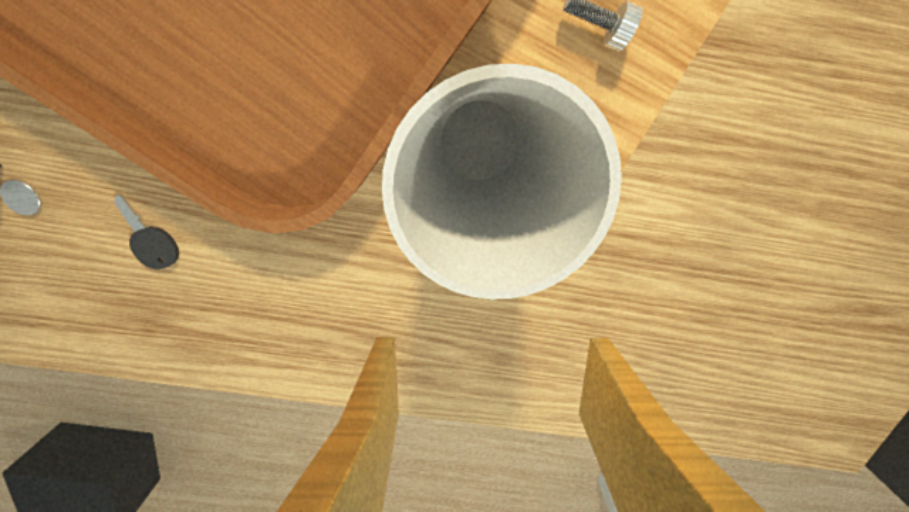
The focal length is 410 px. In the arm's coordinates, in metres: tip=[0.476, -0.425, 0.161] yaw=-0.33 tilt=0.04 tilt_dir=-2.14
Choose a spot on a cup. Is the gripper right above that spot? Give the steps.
Cup: at (502, 181)
Spot straight below the gripper: (471, 211)
Offset right in the image ≈ 0.015 m
Offset up in the image ≈ 0.021 m
Image right, in the arm's axes = (cos(yaw), sin(yaw)) = (cos(-0.33), sin(-0.33)) = (0.946, -0.324)
Image up, in the arm's axes = (-sin(yaw), cos(yaw)) = (0.324, 0.946)
Move = offset right × image right + offset up × image up = 0.015 × (0.946, -0.324) + 0.021 × (0.324, 0.946) = (0.021, 0.015) m
Target = tip + move = (0.476, -0.425) + (0.021, 0.015) = (0.497, -0.410) m
Distance to move = √(0.021² + 0.015²) = 0.026 m
Lined up (within 0.02 m)? 0.026 ≥ 0.02, so no
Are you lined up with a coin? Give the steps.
Coin: at (20, 196)
Spot straight below the gripper: (471, 211)
Offset right in the image ≈ -0.254 m
Offset up in the image ≈ 0.007 m
Image right, in the arm's axes = (cos(yaw), sin(yaw)) = (cos(-0.33), sin(-0.33)) = (0.946, -0.324)
Image up, in the arm's axes = (-sin(yaw), cos(yaw)) = (0.324, 0.946)
Move = offset right × image right + offset up × image up = -0.254 × (0.946, -0.324) + 0.007 × (0.324, 0.946) = (-0.238, 0.089) m
Target = tip + move = (0.476, -0.425) + (-0.238, 0.089) = (0.238, -0.336) m
Distance to move = √((-0.238)² + 0.089²) = 0.254 m
Lined up (within 0.02 m)? 0.254 ≥ 0.02, so no
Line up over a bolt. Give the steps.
Bolt: at (605, 19)
Spot straight below the gripper: (471, 211)
Offset right in the image ≈ 0.058 m
Offset up in the image ≈ 0.095 m
Image right, in the arm's axes = (cos(yaw), sin(yaw)) = (cos(-0.33), sin(-0.33)) = (0.946, -0.324)
Image up, in the arm's axes = (-sin(yaw), cos(yaw)) = (0.324, 0.946)
Move = offset right × image right + offset up × image up = 0.058 × (0.946, -0.324) + 0.095 × (0.324, 0.946) = (0.086, 0.071) m
Target = tip + move = (0.476, -0.425) + (0.086, 0.071) = (0.562, -0.354) m
Distance to move = √(0.086² + 0.071²) = 0.112 m
Lined up before the move (within 0.02 m)? 0.112 ≥ 0.02, so no
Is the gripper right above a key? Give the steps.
Key: at (148, 239)
Spot straight below the gripper: (471, 211)
Offset right in the image ≈ -0.189 m
Offset up in the image ≈ -0.017 m
Image right, in the arm's axes = (cos(yaw), sin(yaw)) = (cos(-0.33), sin(-0.33)) = (0.946, -0.324)
Image up, in the arm's axes = (-sin(yaw), cos(yaw)) = (0.324, 0.946)
Move = offset right × image right + offset up × image up = -0.189 × (0.946, -0.324) + (-0.017) × (0.324, 0.946) = (-0.184, 0.045) m
Target = tip + move = (0.476, -0.425) + (-0.184, 0.045) = (0.292, -0.380) m
Distance to move = √((-0.184)² + 0.045²) = 0.189 m
Lined up (within 0.02 m)? 0.189 ≥ 0.02, so no
